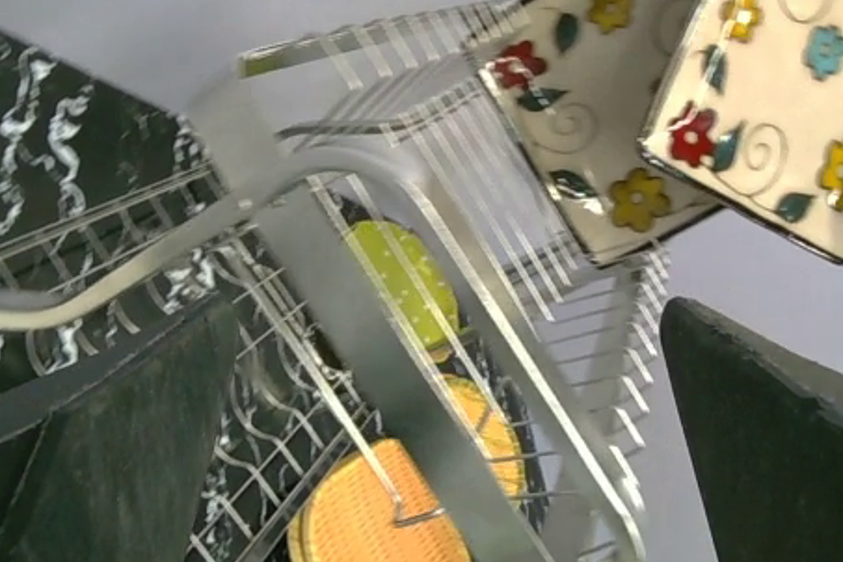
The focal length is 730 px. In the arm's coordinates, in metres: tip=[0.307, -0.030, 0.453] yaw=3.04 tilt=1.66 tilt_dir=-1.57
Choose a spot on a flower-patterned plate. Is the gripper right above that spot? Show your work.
Flower-patterned plate: pixel (825, 19)
Where the gripper would land: left of the picture
Offset right in the picture ≈ 0.232 m
Offset up in the picture ≈ 0.335 m
Picture right, in the arm's axes = (cos(yaw), sin(yaw)) = (cos(3.04), sin(3.04)) = (-0.995, 0.101)
Picture up, in the arm's axes = (-sin(yaw), cos(yaw)) = (-0.101, -0.995)
Move = offset right × picture right + offset up × picture up = 0.232 × (-0.995, 0.101) + 0.335 × (-0.101, -0.995) = (-0.265, -0.310) m
New position = tip + move = (0.307, -0.030) + (-0.265, -0.310) = (0.042, -0.340) m
Length of the move = √((-0.265)² + (-0.310)²) = 0.408 m
Lined up (within 0.02 m)? 0.408 ≥ 0.02, so no
